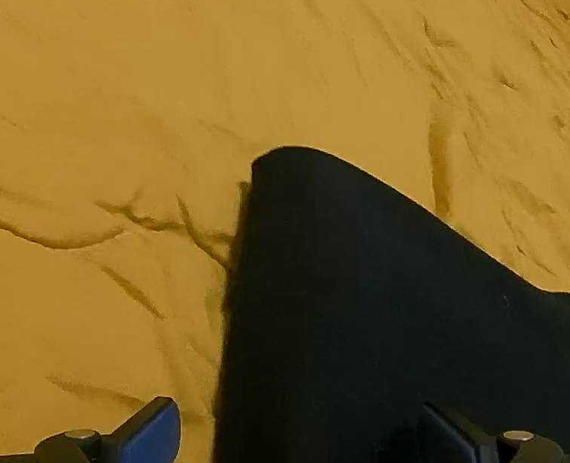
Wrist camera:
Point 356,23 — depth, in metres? 0.383
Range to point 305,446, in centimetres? 13.9
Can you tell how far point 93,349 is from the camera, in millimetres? 148
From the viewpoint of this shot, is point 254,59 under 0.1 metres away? no
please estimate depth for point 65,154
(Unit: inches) 7.1
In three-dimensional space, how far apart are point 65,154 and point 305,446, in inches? 4.8
